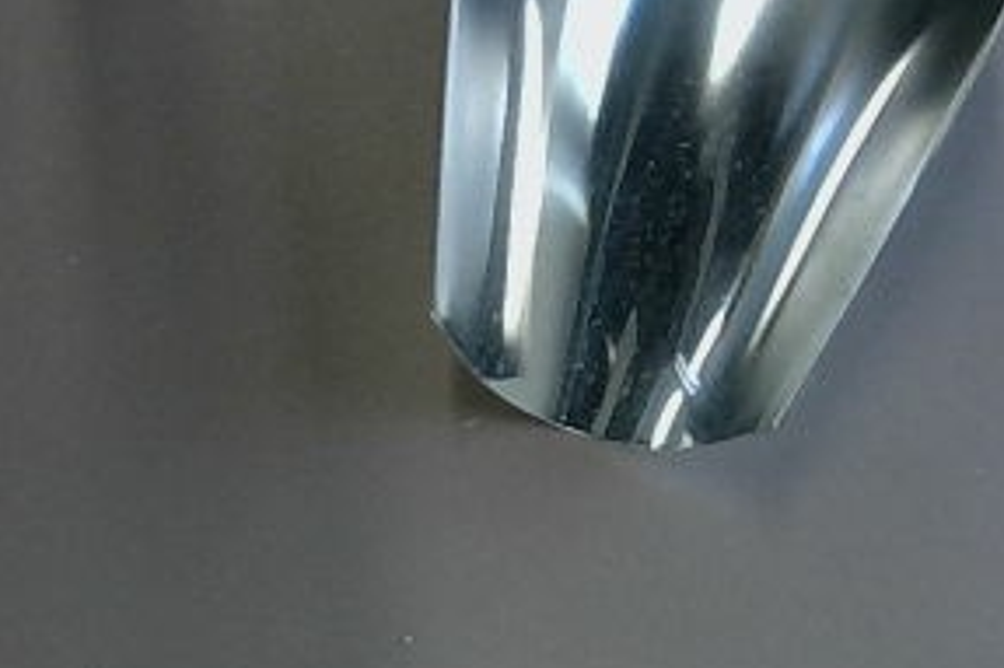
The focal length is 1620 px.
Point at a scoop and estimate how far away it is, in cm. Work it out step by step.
Position in the image: (729, 50)
Edge pixels: (445, 43), (972, 78)
Apparent size = √((972 - 445)² + (78 - 43)²) = 528 px
Actual size ≈ 9.2 cm
Depth = focal length × actual size / apparent size = 1620 × 9.2 / 528 = 28.2 cm
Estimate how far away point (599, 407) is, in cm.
31.0
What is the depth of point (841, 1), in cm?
28.5
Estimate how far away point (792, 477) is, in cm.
31.9
